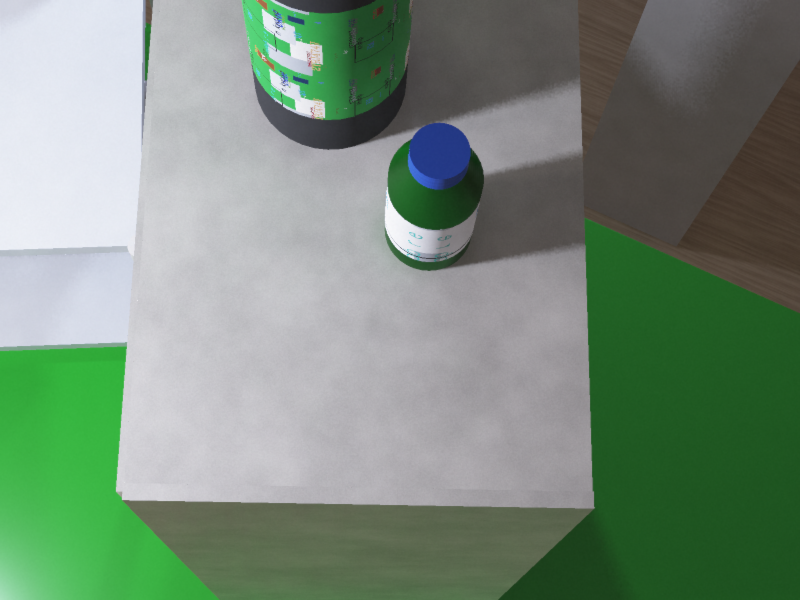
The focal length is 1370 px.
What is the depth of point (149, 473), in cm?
72.3
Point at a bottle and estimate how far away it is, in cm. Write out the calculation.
Location: (432, 197)
Edges: (387, 193), (479, 200)
Size in pixels = sqrt((479 - 387)^2 + (200 - 193)^2) = 92 px
Physical size ≈ 4.7 cm
Depth = focal length * physical size / size in pixels = 1370 * 4.7 / 92 = 70.0 cm
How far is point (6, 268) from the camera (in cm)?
134.5
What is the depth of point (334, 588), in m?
1.134
